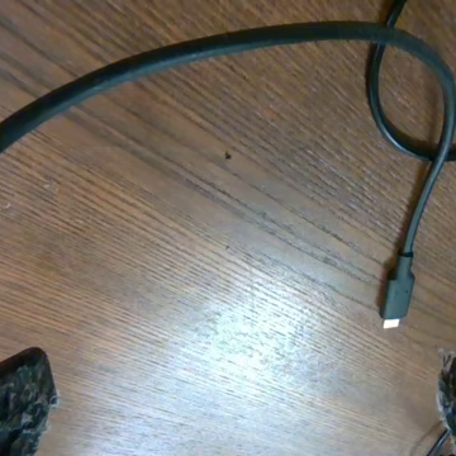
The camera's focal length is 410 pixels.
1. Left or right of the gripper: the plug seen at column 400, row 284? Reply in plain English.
Right for the plug seen at column 400, row 284.
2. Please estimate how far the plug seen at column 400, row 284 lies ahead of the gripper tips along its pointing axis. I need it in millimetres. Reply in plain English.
81 mm or so.
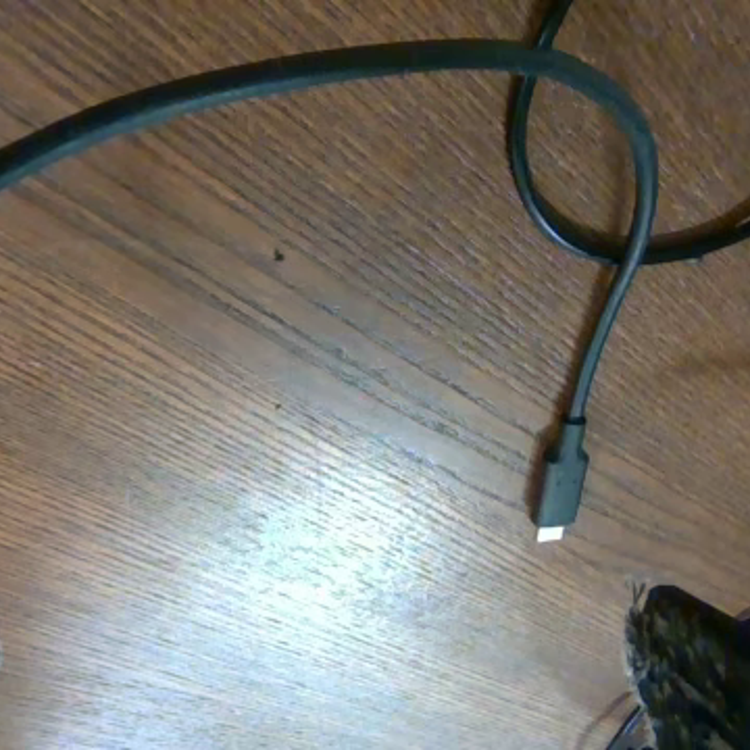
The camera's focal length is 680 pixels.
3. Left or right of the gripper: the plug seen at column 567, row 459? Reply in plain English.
Right for the plug seen at column 567, row 459.
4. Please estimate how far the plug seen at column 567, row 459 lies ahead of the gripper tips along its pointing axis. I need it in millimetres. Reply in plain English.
81 mm or so.
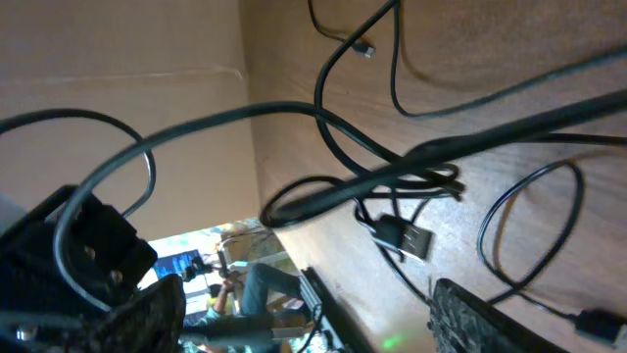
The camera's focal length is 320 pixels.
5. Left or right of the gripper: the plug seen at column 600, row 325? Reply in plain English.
Right for the plug seen at column 600, row 325.
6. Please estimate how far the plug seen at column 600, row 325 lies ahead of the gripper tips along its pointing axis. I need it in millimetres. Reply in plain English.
47 mm or so.
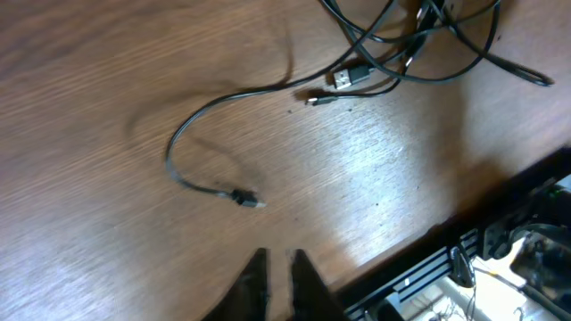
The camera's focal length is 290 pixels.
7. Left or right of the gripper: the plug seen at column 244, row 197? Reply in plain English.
Left for the plug seen at column 244, row 197.
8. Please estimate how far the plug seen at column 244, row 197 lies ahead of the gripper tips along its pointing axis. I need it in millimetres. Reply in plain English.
124 mm or so.
